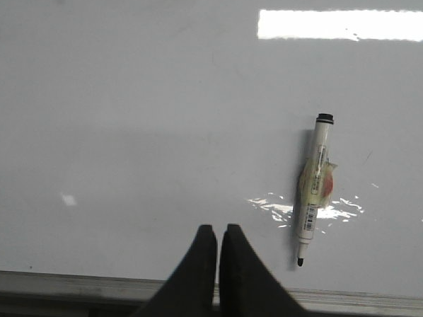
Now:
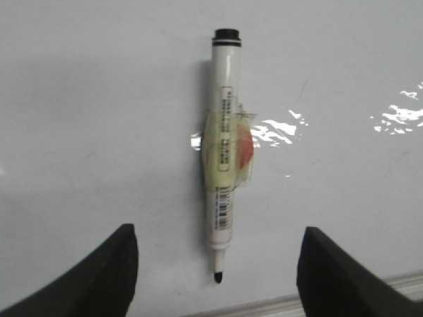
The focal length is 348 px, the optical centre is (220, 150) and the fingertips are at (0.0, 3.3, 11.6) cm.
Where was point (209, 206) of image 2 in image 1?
[301, 214]
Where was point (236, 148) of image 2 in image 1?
[323, 182]
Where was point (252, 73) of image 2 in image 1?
[336, 141]
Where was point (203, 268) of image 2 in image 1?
[289, 257]
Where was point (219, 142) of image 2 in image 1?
[313, 176]
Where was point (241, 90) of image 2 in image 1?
[328, 150]
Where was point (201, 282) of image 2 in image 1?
[287, 266]
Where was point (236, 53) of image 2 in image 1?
[330, 128]
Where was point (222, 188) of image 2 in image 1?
[311, 204]
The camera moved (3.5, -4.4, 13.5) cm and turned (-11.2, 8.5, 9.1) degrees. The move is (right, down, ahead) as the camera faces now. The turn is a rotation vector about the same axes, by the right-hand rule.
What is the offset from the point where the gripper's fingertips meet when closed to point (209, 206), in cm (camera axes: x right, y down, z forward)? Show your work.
In image 1: (301, 214)
Lens distortion: small
With the camera's turn undone = (301, 214) rotated by (11.2, -8.5, -9.1) degrees = (251, 136)
Parallax in y = 136 - 206 = -70 px
Pixels from centre = 136 - 150 = -14 px
Depth = (focal length · move down - pixels from centre · move ahead) / parallax = (348 · (-4.4) - (-14) · 13.5) / (-70) = (-1531.2 - (-189)) / (-70) = -1342.2 / (-70) = 19.2 cm
Right of the camera = (x - centre x) · depth / focal length = (209 - 220) · 19.2 / 348 = -0.6 cm
Down from the camera = (y - centre y) · depth / focal length = (206 - 150) · 19.2 / 348 = 3.1 cm
Offset = (right, down, depth) - fingertips = (-0.6, 3.1, 19.2) - (0.0, 3.3, 11.6) = (-0.6, -0.2, 7.6) cm
Between the fingers? no
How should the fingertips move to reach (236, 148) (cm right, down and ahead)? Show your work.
In image 1: (323, 182)
Lens distortion: small
With the camera's turn undone = (323, 182) rotated by (11.2, -8.5, -9.1) degrees = (268, 102)
Parallax in y = 102 - 148 = -46 px
Pixels from centre = 102 - 150 = -48 px
Depth = (focal length · move down - pixels from centre · move ahead) / parallax = (348 · (-4.4) - (-48) · 13.5) / (-46) = (-1531.2 - (-648)) / (-46) = -883.2 / (-46) = 19.2 cm
Right of the camera = (x - centre x) · depth / focal length = (236 - 220) · 19.2 / 348 = 0.9 cm
Down from the camera = (y - centre y) · depth / focal length = (148 - 150) · 19.2 / 348 = -0.1 cm
Offset = (right, down, depth) - fingertips = (0.9, -0.1, 19.2) - (0.0, 3.3, 11.6) = (0.9, -3.4, 7.6) cm
Between the fingers? no
